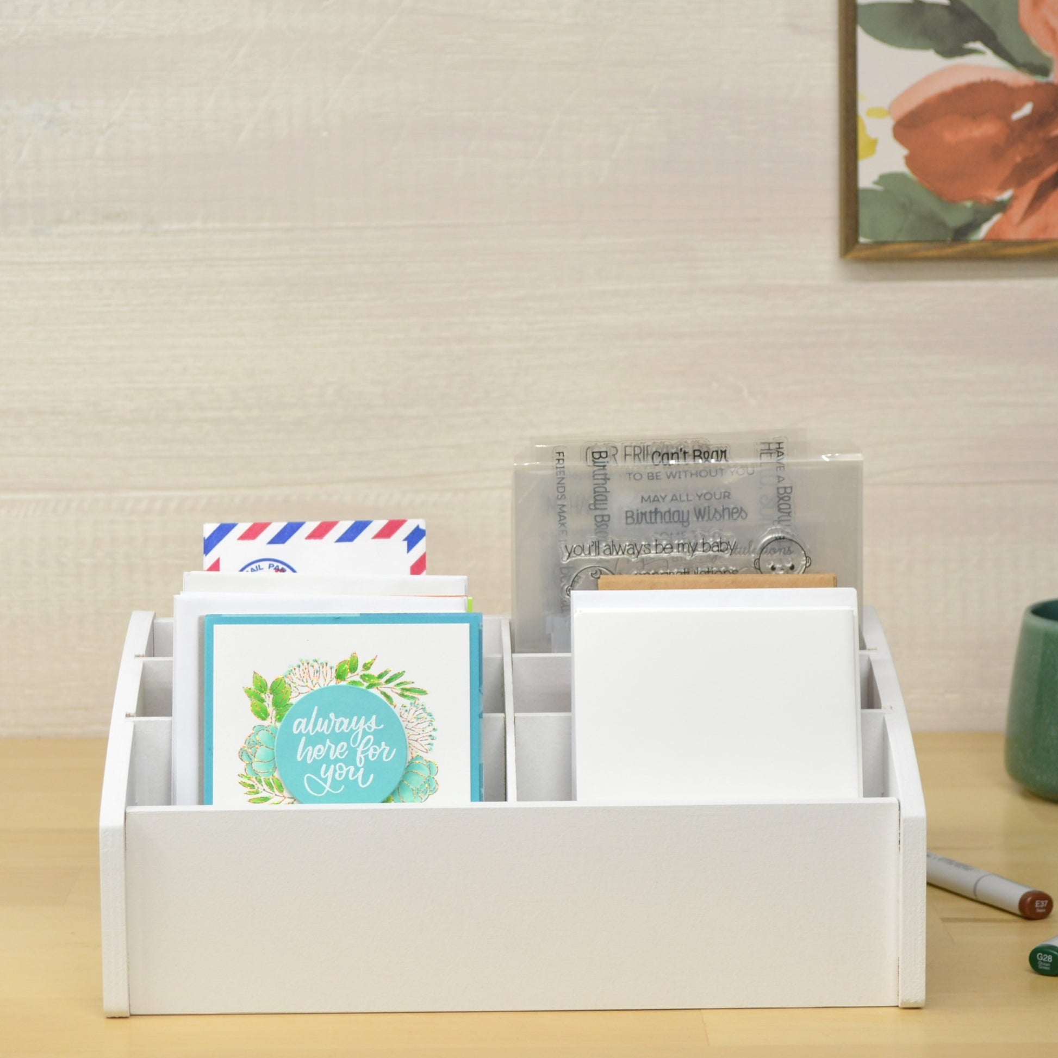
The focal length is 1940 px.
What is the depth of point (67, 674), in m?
1.044
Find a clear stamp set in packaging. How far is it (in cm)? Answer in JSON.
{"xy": [677, 517], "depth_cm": 81.3}
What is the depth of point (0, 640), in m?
1.039
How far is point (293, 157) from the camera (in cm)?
100.2
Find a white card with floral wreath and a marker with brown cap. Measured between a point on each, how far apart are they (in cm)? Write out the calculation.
White card with floral wreath: at (342, 710), depth ≈ 73.2 cm
Marker with brown cap: at (987, 888), depth ≈ 80.2 cm
Gap in the image plane ≈ 27.2 cm
Depth gap = 80.2 - 73.2 = 7.0 cm
Straight-line distance = sqrt(gap in the image plane^2 + depth gap^2) = sqrt(27.2^2 + 7.0^2) = 28.1 cm
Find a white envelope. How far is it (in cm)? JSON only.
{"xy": [326, 584], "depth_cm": 77.2}
